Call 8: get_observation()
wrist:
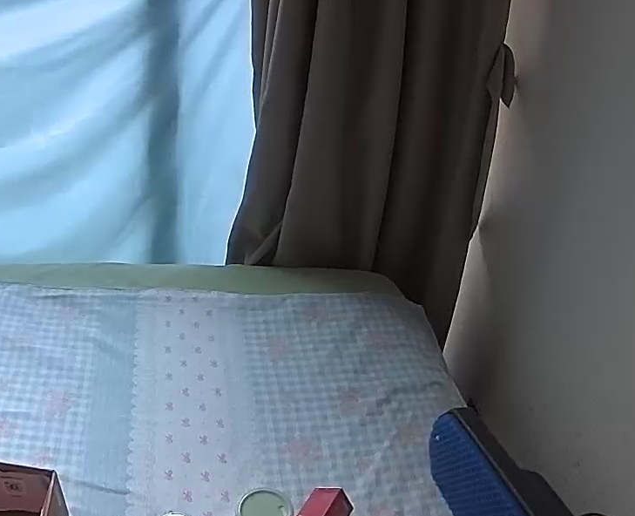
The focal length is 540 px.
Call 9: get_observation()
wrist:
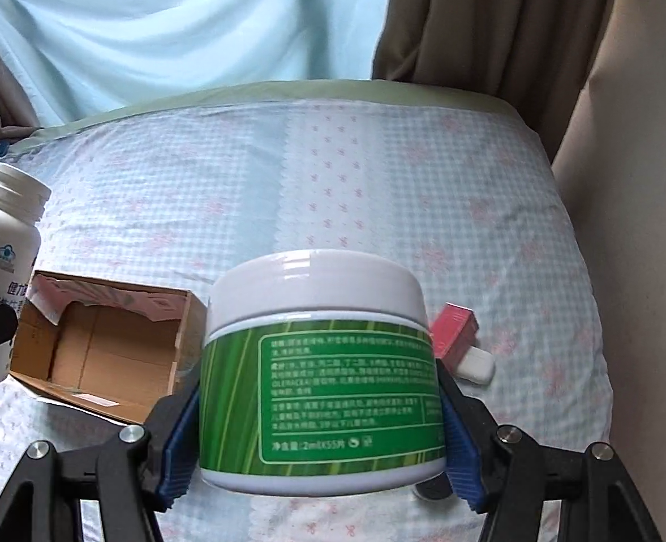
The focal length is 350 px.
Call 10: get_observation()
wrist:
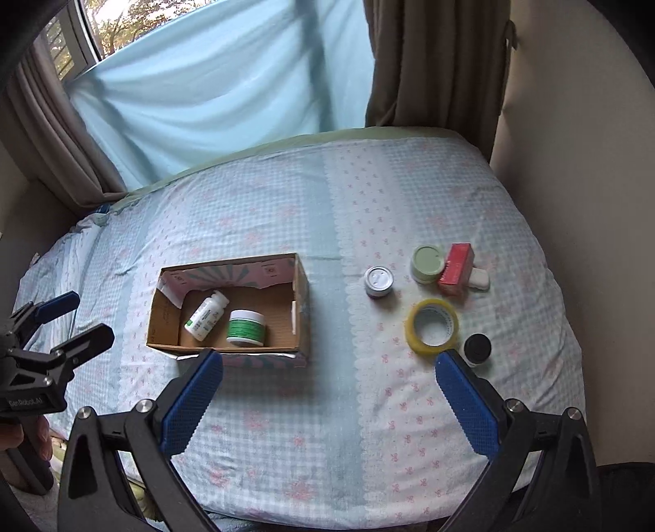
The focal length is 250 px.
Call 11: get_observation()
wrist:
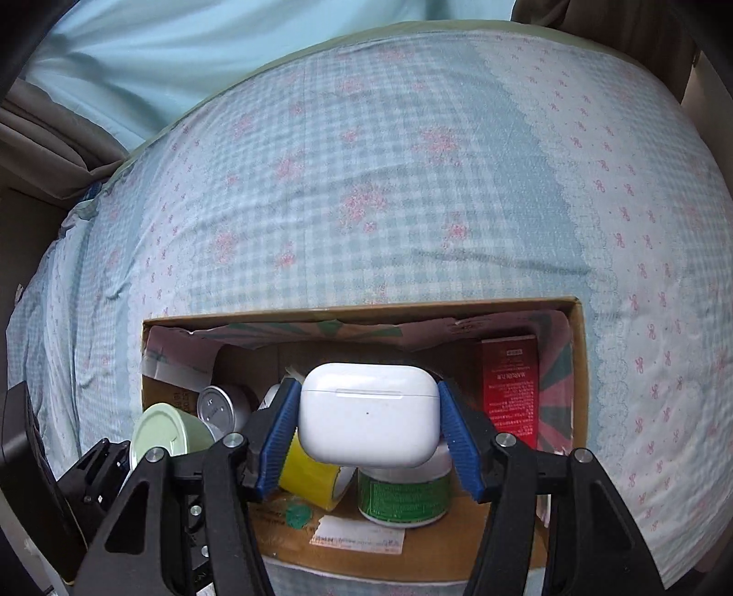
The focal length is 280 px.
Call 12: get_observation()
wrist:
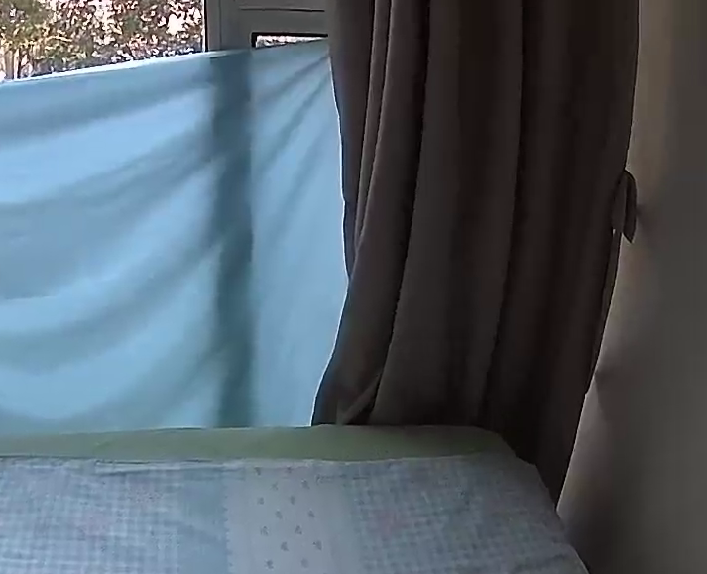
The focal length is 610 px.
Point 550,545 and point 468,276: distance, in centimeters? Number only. 44
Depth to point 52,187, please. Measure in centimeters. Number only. 100
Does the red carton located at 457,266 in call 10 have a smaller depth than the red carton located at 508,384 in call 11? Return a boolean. False
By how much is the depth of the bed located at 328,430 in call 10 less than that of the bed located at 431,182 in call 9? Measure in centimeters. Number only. 17
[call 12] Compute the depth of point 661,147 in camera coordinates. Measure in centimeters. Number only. 87
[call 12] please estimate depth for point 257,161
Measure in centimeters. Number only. 107
